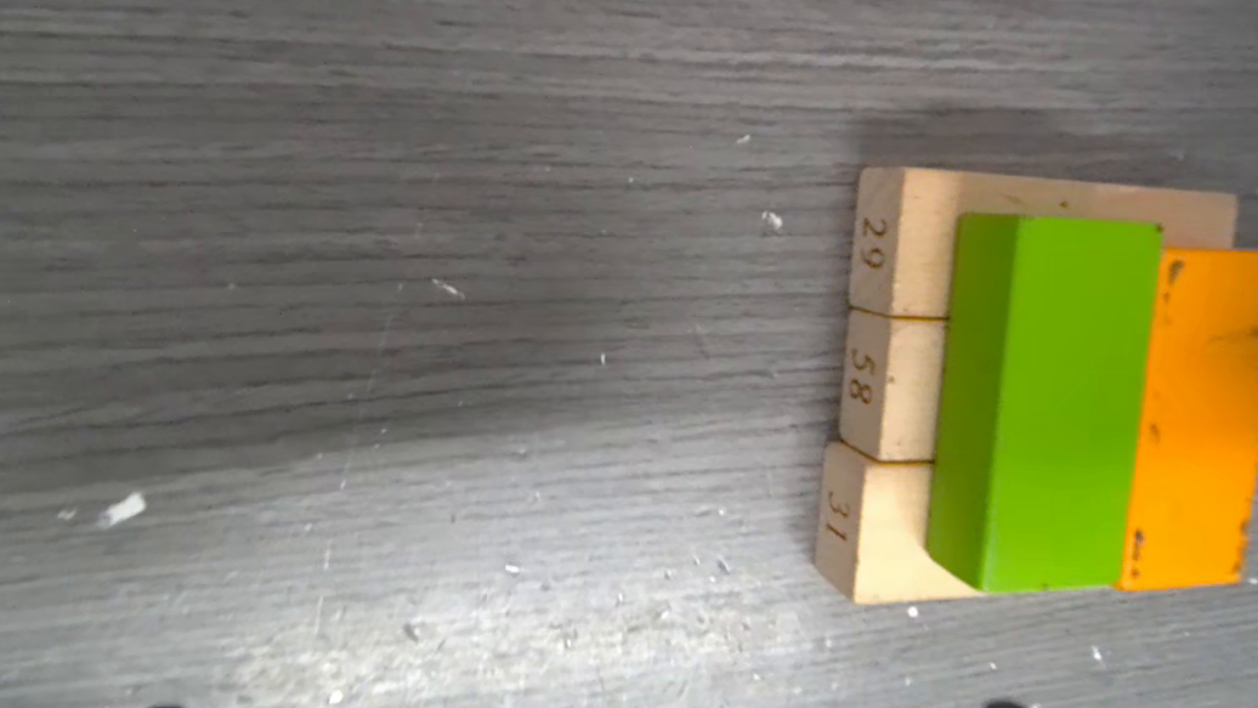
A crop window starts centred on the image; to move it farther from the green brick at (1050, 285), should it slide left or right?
left
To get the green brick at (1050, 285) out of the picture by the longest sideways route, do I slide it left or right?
left
